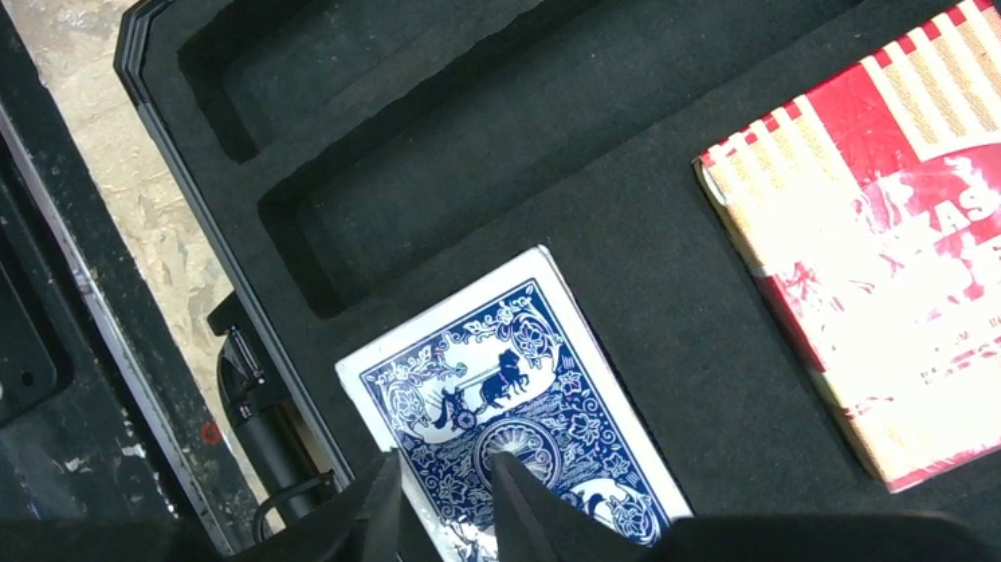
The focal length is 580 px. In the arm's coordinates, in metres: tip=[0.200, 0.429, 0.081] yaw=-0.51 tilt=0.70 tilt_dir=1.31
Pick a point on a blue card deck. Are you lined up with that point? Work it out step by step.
Blue card deck: pixel (482, 381)
Spot straight below the gripper: (454, 446)
Gap right in the image ≈ 0.007 m
Gap up in the image ≈ 0.018 m
Image right, in the arm's axes = (cos(yaw), sin(yaw)) = (cos(-0.51), sin(-0.51)) = (0.873, -0.488)
Image up, in the arm's axes = (-sin(yaw), cos(yaw)) = (0.488, 0.873)
Move = gap right × image right + gap up × image up = 0.007 × (0.873, -0.488) + 0.018 × (0.488, 0.873) = (0.015, 0.012) m
Goal = tip + move = (0.200, 0.429) + (0.015, 0.012) = (0.215, 0.441) m
Length of the move = √(0.015² + 0.012²) = 0.019 m
Lined up (within 0.02 m)? 0.019 < 0.02, so yes
